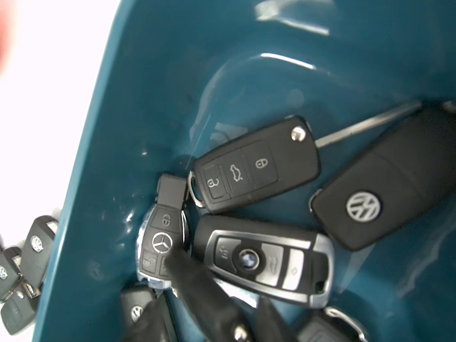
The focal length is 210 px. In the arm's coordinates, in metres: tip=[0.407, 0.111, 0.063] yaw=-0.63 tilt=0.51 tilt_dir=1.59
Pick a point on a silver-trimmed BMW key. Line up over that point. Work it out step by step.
Silver-trimmed BMW key: at (263, 261)
Where the gripper would land: (208, 312)
Offset right in the picture ≈ 0.022 m
Offset up in the picture ≈ 0.015 m
Picture right, in the arm's axes = (cos(yaw), sin(yaw)) = (cos(-0.63), sin(-0.63)) = (0.808, -0.589)
Picture up, in the arm's axes = (-sin(yaw), cos(yaw)) = (0.589, 0.808)
Move = offset right × picture right + offset up × picture up = 0.022 × (0.808, -0.589) + 0.015 × (0.589, 0.808) = (0.027, -0.001) m
Goal = tip + move = (0.407, 0.111) + (0.027, -0.001) = (0.434, 0.110) m
Length of the move = √(0.027² + (-0.001)²) = 0.027 m
Lined up before the move (within 0.02 m)? 0.027 ≥ 0.02, so no
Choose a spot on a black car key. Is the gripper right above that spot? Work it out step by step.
Black car key: at (214, 307)
Where the gripper would land: (208, 312)
Offset right in the picture ≈ 0.006 m
Offset up in the picture ≈ 0.009 m
Picture right, in the arm's axes = (cos(yaw), sin(yaw)) = (cos(-0.63), sin(-0.63)) = (0.808, -0.589)
Picture up, in the arm's axes = (-sin(yaw), cos(yaw)) = (0.589, 0.808)
Move = offset right × picture right + offset up × picture up = 0.006 × (0.808, -0.589) + 0.009 × (0.589, 0.808) = (0.010, 0.004) m
Goal = tip + move = (0.407, 0.111) + (0.010, 0.004) = (0.417, 0.115) m
Length of the move = √(0.010² + 0.004²) = 0.011 m
Lined up (within 0.02 m)? 0.011 < 0.02, so yes
